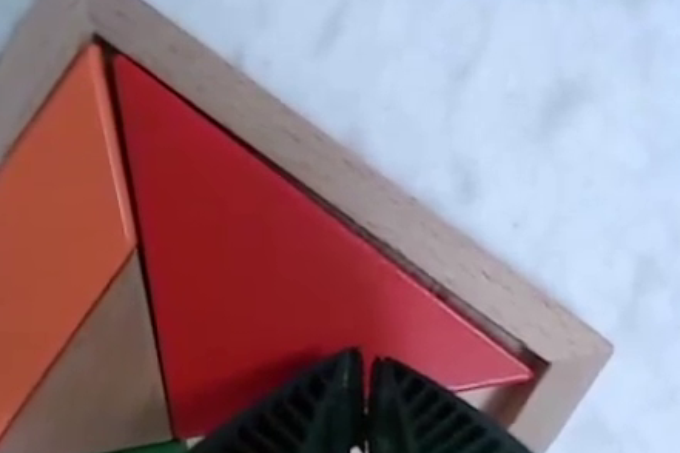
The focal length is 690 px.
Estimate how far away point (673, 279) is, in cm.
15.2
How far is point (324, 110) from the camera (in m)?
0.14
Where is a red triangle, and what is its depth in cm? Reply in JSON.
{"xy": [264, 284], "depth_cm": 13.2}
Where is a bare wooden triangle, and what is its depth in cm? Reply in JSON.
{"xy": [99, 402], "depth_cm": 13.0}
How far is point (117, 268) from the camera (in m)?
0.13
